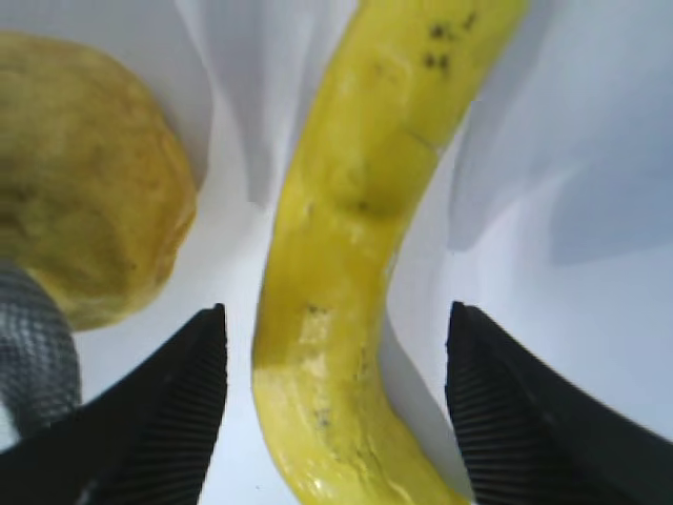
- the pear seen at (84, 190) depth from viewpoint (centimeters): 11.2
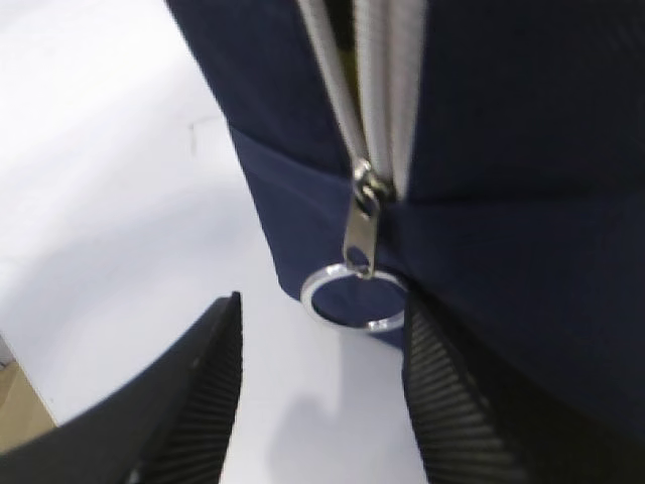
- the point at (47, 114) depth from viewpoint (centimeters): 37.0
